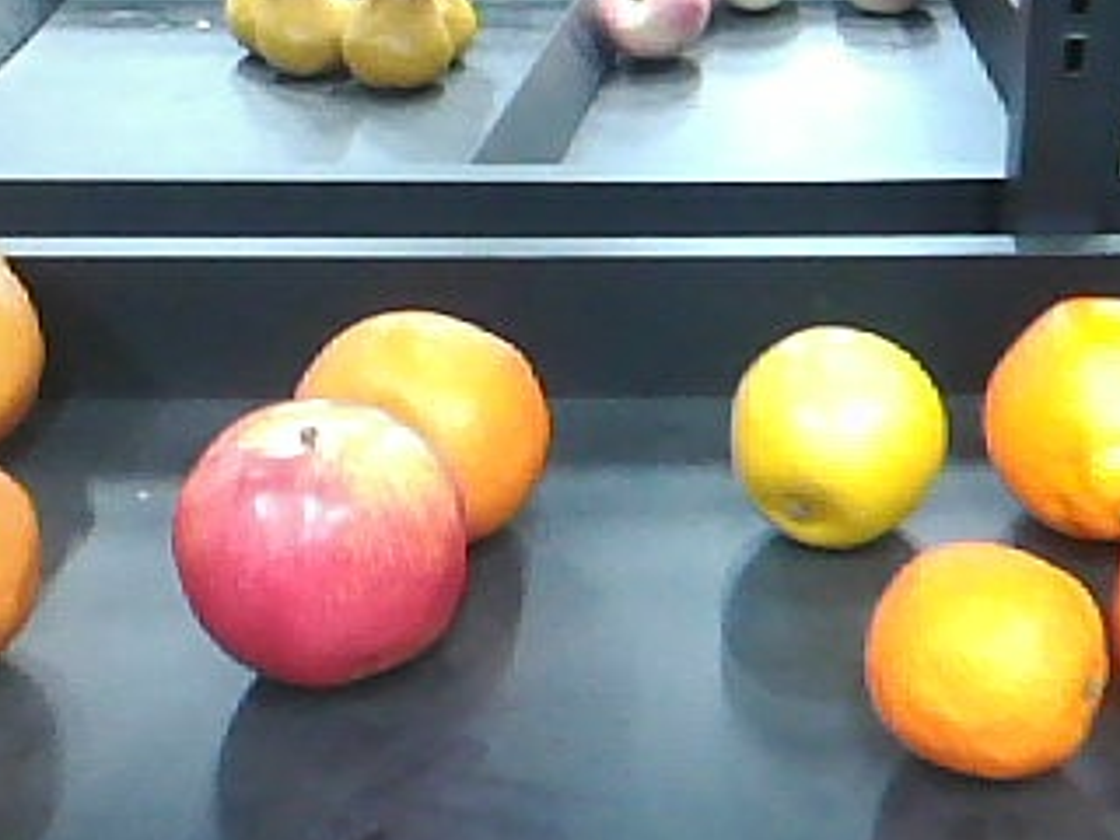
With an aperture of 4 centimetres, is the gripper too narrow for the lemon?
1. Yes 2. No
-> 1
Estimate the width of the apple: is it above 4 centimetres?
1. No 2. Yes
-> 2
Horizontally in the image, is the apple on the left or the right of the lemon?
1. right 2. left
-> 2
